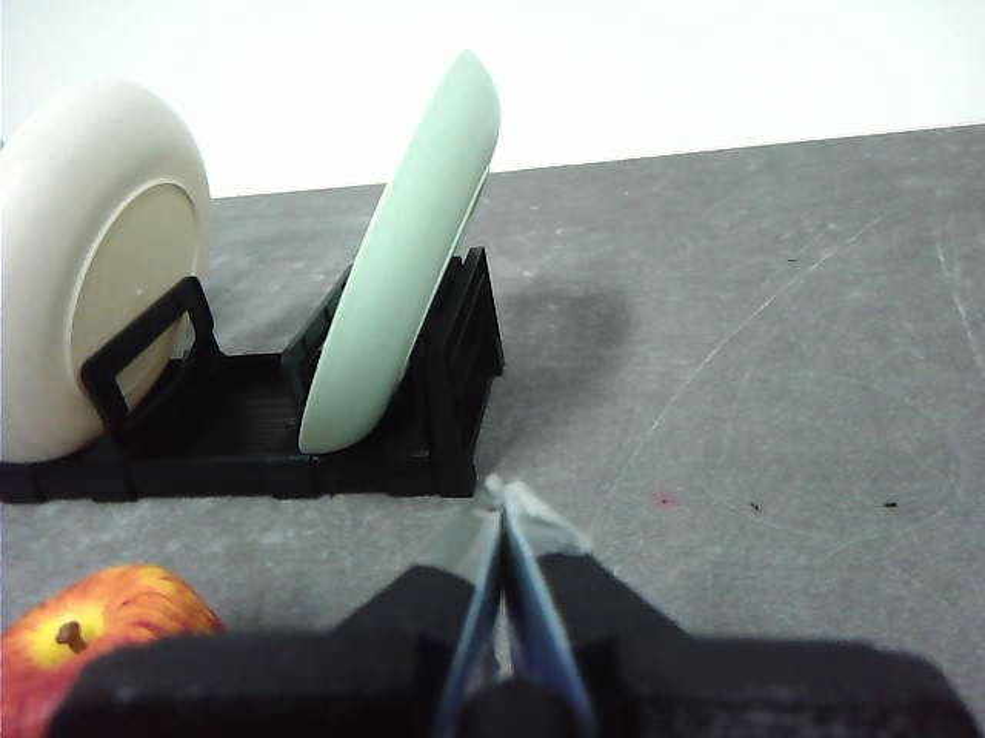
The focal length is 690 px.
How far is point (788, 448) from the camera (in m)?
0.325
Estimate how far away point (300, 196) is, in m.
0.807
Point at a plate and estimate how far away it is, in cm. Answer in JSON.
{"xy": [425, 206], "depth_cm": 24.4}
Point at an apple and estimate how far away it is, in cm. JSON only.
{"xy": [134, 603], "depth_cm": 21.1}
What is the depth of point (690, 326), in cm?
43.2
